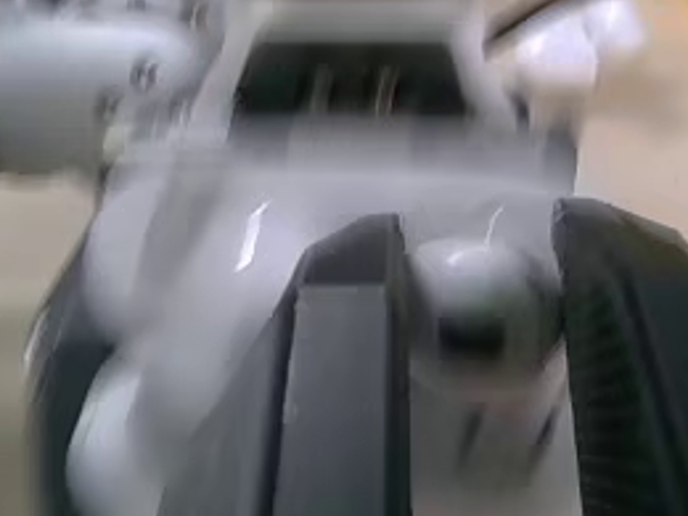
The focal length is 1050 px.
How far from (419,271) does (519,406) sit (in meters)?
0.02

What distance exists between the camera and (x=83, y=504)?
0.356ft

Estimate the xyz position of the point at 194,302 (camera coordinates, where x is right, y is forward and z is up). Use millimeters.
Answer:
(-14, 104, -4)

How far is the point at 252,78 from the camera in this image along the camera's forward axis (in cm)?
16.8

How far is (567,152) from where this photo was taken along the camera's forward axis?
13.9 cm

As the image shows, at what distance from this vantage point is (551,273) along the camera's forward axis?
0.345 feet

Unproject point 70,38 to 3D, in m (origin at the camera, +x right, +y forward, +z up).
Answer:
(-0.063, 0.247, 0.051)

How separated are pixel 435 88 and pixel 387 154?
0.06 meters

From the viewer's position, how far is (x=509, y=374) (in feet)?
0.34

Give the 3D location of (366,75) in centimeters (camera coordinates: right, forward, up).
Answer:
(0.4, 16.6, 2.9)

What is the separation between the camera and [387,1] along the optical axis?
17.7cm

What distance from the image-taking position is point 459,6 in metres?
0.18

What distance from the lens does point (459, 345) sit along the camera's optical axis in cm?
10.4

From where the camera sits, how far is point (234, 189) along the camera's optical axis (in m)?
0.11
